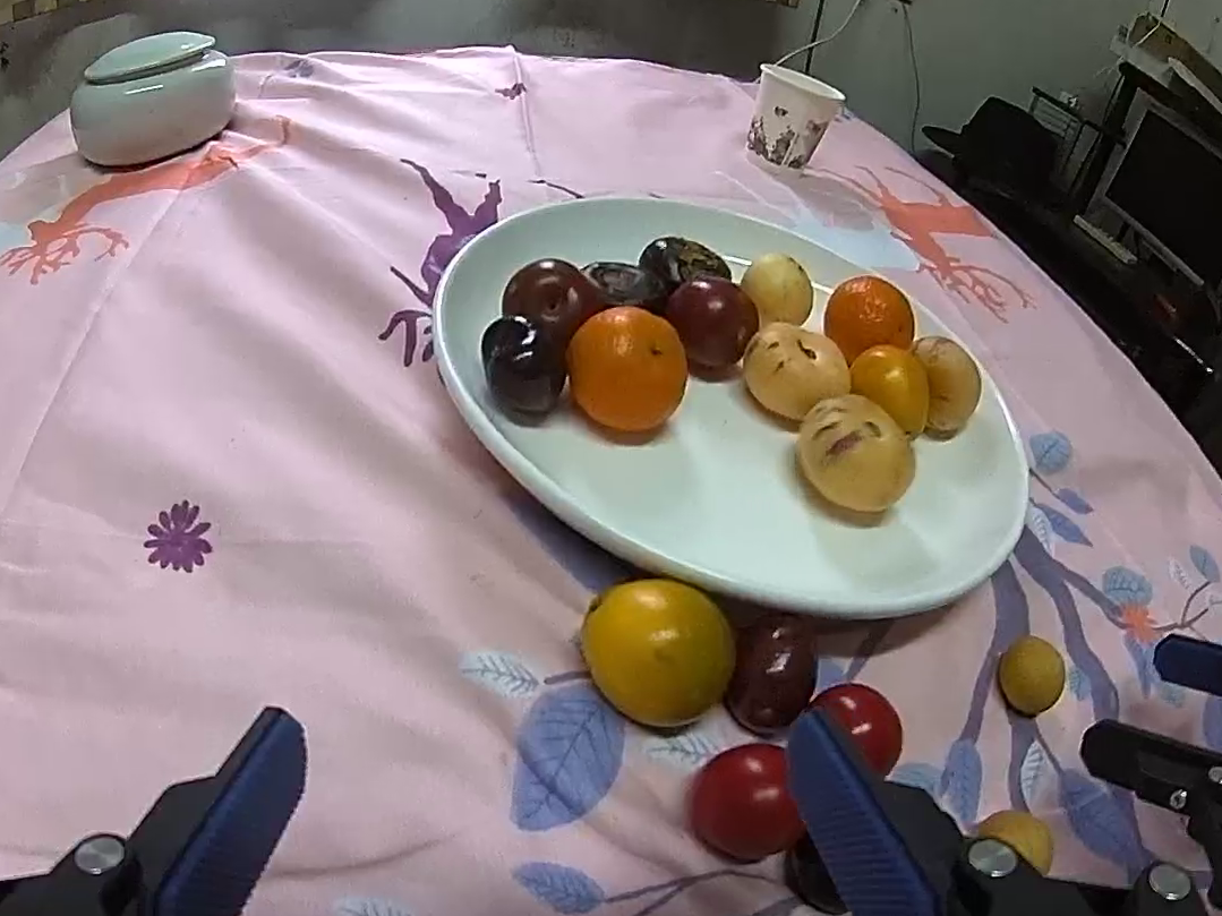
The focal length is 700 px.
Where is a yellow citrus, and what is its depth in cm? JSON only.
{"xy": [658, 651], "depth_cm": 17.1}
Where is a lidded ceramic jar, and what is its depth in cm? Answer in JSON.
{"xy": [154, 96], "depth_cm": 37.2}
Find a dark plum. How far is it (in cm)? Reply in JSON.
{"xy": [771, 674], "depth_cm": 17.6}
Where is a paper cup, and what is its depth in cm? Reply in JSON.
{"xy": [794, 116], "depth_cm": 44.7}
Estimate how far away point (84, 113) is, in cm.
36.4
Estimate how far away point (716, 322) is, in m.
0.265
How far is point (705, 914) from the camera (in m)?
0.154
